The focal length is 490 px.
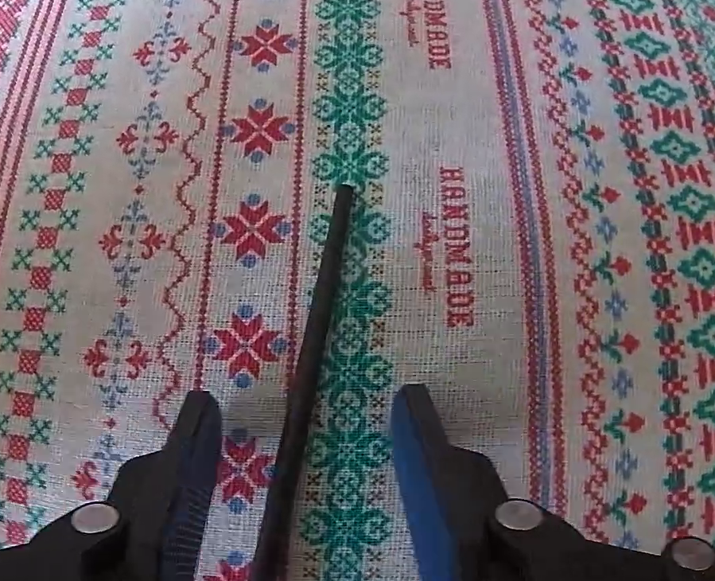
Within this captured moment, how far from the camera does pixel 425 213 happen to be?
0.142 m

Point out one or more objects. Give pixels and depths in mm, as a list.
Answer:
- black chopstick [317, 331]: 132 mm

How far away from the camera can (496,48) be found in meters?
0.155

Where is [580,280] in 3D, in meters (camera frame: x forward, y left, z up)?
(0.136, -0.054, 0.002)

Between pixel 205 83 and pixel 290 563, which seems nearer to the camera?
pixel 290 563

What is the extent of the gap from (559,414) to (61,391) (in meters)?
0.119

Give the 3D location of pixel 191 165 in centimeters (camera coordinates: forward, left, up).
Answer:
(14.7, 4.3, 3.2)

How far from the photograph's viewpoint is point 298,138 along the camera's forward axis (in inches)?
5.84

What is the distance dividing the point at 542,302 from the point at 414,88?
66mm

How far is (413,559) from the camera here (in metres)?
0.119

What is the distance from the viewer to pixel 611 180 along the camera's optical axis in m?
0.143

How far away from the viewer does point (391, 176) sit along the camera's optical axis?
145mm

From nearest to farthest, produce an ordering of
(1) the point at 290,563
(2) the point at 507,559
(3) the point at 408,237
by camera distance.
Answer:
(2) the point at 507,559 < (1) the point at 290,563 < (3) the point at 408,237

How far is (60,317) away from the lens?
136 mm

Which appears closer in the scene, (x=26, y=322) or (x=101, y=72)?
(x=26, y=322)

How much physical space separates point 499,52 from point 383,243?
6.7 centimetres

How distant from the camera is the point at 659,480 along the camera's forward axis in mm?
122

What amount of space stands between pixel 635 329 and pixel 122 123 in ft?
0.479
